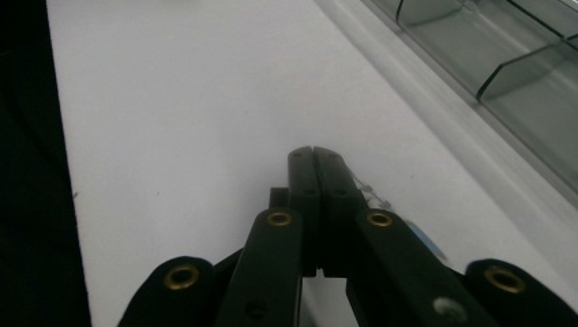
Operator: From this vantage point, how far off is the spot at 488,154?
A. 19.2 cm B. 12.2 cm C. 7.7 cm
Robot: B.
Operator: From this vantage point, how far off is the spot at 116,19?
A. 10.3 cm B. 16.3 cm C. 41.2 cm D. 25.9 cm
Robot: B.
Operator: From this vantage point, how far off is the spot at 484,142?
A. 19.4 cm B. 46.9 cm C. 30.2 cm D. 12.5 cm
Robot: D.
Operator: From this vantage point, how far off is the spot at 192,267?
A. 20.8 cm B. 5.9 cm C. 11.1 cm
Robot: B.
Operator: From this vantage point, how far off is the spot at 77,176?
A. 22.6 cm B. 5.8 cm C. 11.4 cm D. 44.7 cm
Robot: C.
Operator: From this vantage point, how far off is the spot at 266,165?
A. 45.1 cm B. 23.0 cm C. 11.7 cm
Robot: C.
